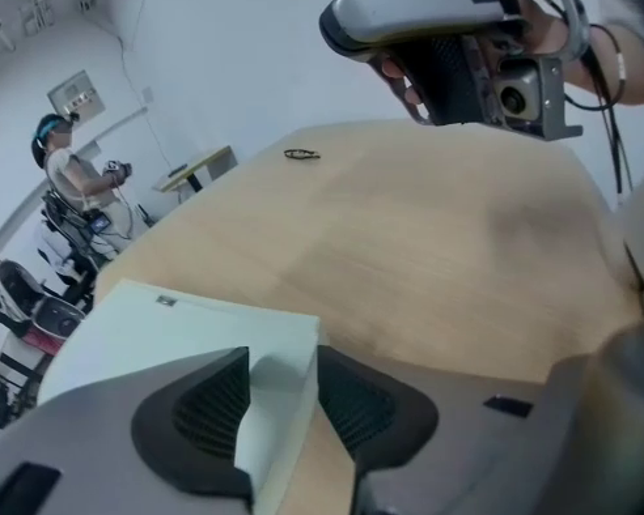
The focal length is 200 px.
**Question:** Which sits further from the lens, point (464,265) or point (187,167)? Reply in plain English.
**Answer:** Point (187,167), by depth.

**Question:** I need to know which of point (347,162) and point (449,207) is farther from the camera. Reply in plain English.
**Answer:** Point (347,162), I'd say.

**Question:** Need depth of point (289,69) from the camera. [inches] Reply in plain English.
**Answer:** I'd say 26 inches.

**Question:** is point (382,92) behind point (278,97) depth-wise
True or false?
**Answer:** False

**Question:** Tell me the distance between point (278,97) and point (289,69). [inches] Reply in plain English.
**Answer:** About 6 inches apart.

